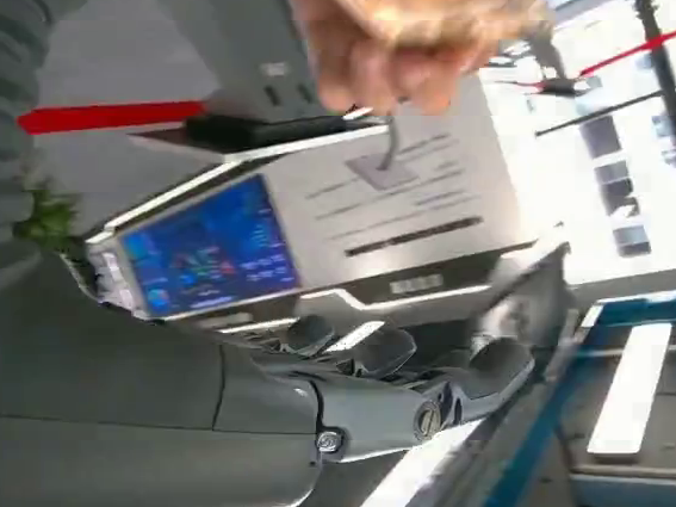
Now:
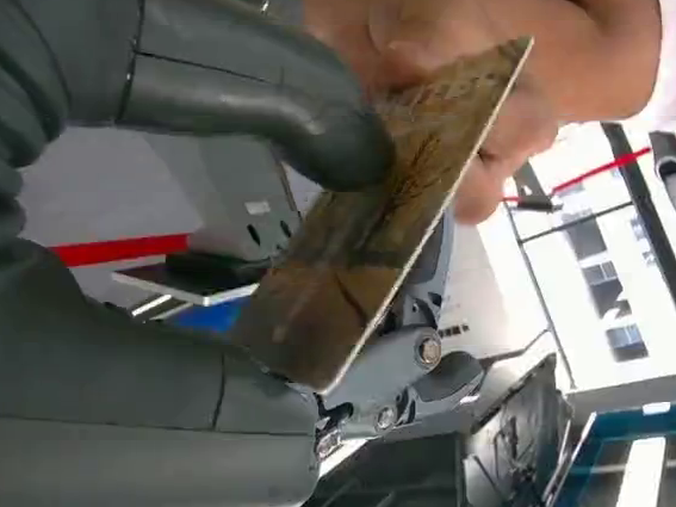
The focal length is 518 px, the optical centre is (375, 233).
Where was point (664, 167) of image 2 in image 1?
out of view
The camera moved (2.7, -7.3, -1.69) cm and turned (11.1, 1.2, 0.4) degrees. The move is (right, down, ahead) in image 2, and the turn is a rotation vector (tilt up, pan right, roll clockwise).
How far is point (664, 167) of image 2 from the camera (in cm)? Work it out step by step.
Same point in image 1: out of view, so can't triangulate
Depth by eye ~ 169.3 cm
